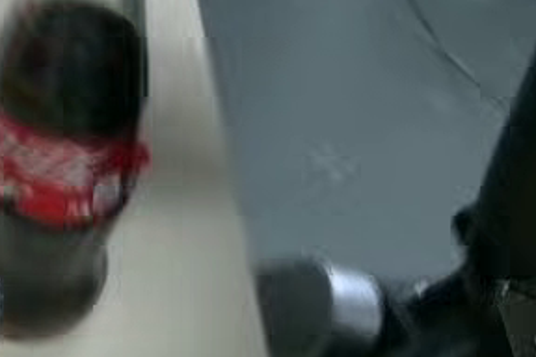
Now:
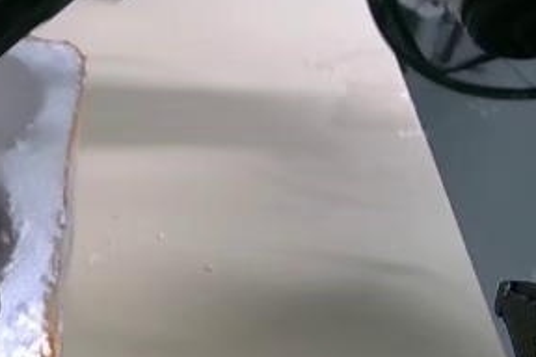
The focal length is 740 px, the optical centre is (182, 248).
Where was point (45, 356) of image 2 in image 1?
out of view
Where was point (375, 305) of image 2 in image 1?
hidden
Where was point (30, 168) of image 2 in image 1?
out of view
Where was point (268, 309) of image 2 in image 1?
hidden
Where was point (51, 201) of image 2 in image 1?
out of view
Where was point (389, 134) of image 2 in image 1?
out of view
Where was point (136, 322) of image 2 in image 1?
out of view
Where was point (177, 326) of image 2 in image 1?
out of view
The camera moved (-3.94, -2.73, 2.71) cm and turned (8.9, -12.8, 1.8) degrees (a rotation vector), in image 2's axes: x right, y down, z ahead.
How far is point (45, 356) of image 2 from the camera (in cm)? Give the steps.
In image 1: out of view, so can't triangulate
Estimated depth ≈ 18.9 cm
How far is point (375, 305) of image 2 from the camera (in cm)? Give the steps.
In image 1: hidden, so can't triangulate
Estimated depth ≈ 34.2 cm
